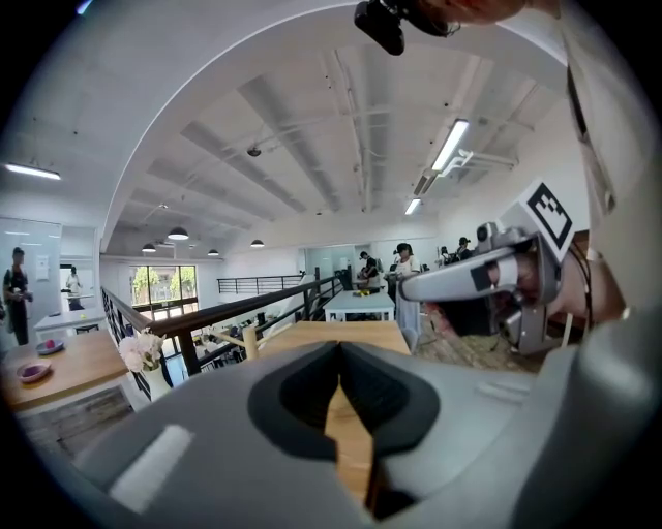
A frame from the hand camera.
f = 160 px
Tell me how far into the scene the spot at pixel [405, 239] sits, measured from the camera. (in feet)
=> 19.0 ft
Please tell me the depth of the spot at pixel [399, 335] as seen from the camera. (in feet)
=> 2.9 ft
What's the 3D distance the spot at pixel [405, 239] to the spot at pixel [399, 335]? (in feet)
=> 18.6 ft
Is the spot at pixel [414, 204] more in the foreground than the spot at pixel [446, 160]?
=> No
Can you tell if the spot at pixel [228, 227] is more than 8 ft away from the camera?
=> Yes
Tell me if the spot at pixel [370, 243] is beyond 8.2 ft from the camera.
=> Yes
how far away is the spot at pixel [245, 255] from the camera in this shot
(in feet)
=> 22.2 ft
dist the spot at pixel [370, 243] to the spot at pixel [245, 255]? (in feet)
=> 18.6 ft
